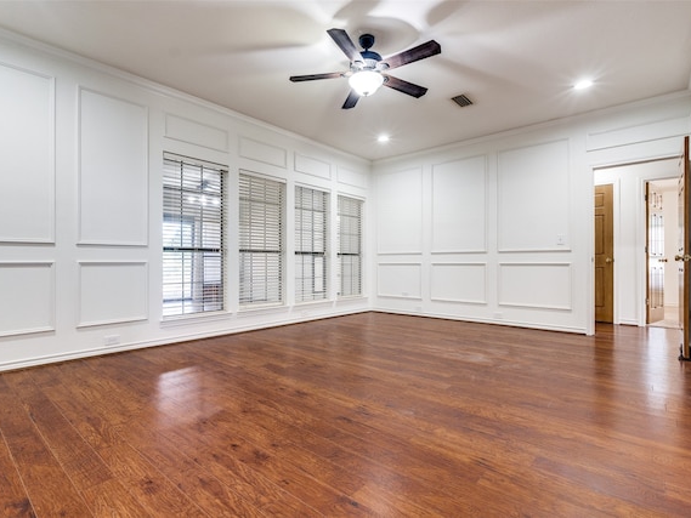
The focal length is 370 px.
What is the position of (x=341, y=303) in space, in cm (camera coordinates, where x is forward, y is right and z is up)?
(643, -7, -79)

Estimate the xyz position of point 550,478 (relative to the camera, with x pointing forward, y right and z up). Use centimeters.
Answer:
(156, 85, -92)

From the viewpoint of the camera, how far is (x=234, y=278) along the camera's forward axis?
4675 millimetres

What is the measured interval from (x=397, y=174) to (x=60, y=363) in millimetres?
5541

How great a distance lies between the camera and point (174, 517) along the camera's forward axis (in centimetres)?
128

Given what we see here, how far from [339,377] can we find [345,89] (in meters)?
3.03

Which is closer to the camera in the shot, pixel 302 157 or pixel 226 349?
pixel 226 349

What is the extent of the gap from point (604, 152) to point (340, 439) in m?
4.90

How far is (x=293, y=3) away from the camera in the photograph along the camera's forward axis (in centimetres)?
271

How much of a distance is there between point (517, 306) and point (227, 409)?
4.44 m

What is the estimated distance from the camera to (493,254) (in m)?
5.58

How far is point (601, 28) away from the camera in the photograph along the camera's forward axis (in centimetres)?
306

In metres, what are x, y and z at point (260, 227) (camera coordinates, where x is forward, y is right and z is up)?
(5.11, -1.20, 0.44)

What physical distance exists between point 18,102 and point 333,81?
2846 millimetres

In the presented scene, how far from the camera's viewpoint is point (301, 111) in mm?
4625

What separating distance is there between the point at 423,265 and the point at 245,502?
533cm

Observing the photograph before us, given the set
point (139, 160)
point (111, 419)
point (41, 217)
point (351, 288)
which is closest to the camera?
point (111, 419)

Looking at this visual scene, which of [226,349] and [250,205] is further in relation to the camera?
[250,205]

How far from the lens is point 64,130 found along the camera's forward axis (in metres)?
3.31

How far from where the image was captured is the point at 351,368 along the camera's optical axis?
3.17 m

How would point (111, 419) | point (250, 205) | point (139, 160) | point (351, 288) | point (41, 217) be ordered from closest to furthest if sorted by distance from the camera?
point (111, 419) → point (41, 217) → point (139, 160) → point (250, 205) → point (351, 288)

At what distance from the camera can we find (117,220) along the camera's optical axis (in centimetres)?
364

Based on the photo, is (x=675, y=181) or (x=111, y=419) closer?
(x=111, y=419)
